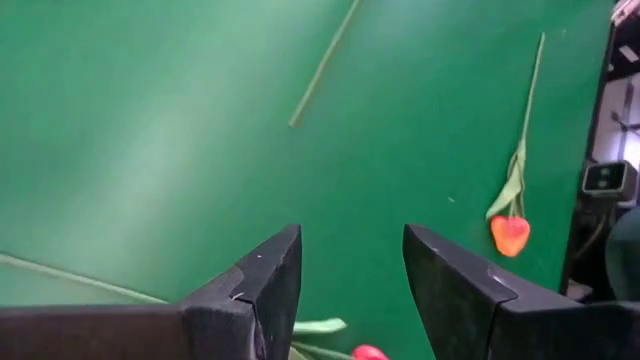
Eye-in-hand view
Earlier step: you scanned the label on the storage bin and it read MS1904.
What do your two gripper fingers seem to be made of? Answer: Dark plastic
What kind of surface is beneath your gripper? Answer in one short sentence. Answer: It is a smooth, slightly shiny green surface.
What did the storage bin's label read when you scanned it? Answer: MS1904
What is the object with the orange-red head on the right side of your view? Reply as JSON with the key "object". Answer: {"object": "tulip"}
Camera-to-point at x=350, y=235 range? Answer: 0.295 m
